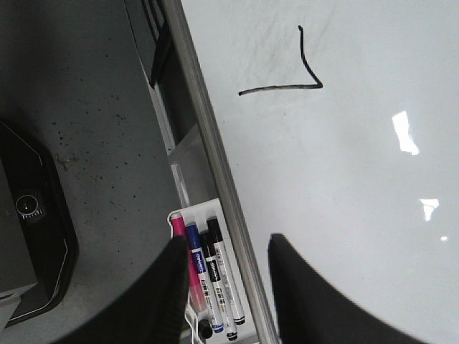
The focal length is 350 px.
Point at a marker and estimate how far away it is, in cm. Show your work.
Position in the image: (212, 223)
Endpoints: (210, 219), (241, 324)
Size in pixels = √((241 - 210)² + (324 - 219)²) = 109 px
Real size ≈ 14.4 cm
Depth = focal length × real size / size in pixels = 350 × 14.4 / 109 = 46.2 cm
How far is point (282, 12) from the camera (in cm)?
29.2
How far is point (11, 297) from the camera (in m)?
0.756
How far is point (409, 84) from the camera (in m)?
0.249
